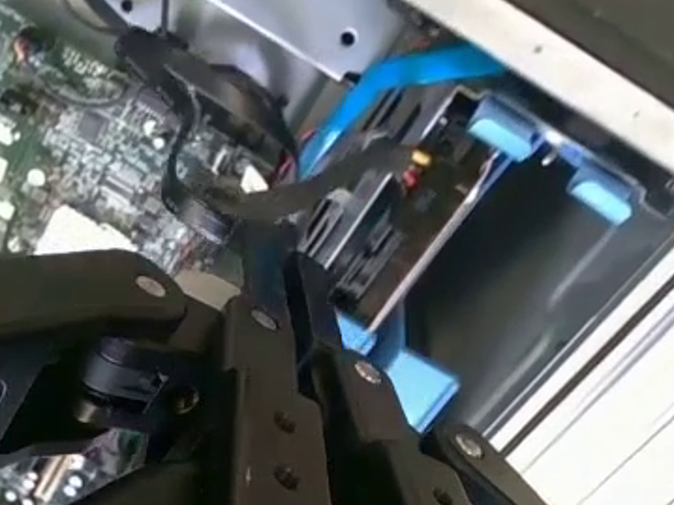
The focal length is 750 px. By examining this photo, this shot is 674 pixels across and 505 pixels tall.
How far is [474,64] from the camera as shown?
193 millimetres

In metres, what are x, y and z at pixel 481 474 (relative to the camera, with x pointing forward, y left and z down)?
(0.115, -0.022, 0.034)

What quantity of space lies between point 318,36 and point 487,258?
11.4cm

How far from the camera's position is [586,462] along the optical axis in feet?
1.381

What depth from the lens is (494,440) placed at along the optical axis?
0.225 m

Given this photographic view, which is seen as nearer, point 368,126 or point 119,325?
point 119,325

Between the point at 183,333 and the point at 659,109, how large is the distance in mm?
126

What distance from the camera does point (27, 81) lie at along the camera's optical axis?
0.337 meters

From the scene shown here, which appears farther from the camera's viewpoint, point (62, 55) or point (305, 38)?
point (62, 55)

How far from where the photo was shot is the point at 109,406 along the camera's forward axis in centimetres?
10.7

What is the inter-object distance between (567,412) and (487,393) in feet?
0.614

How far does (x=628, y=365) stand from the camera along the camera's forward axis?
39.6 cm

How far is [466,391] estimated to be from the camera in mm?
258

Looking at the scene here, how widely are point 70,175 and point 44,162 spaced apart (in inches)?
0.56

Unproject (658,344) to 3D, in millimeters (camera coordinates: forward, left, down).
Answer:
(390, -160, 47)

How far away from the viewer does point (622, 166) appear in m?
0.201

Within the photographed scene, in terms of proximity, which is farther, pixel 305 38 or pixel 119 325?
pixel 305 38

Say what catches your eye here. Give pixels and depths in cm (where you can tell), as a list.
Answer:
- disk (374, 241): 22.0 cm
- blue cable (372, 83)
